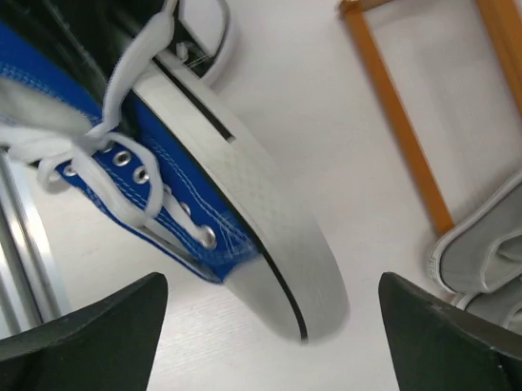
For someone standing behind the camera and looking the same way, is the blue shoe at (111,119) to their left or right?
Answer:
left
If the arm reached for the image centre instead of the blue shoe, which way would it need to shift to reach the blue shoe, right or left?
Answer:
left
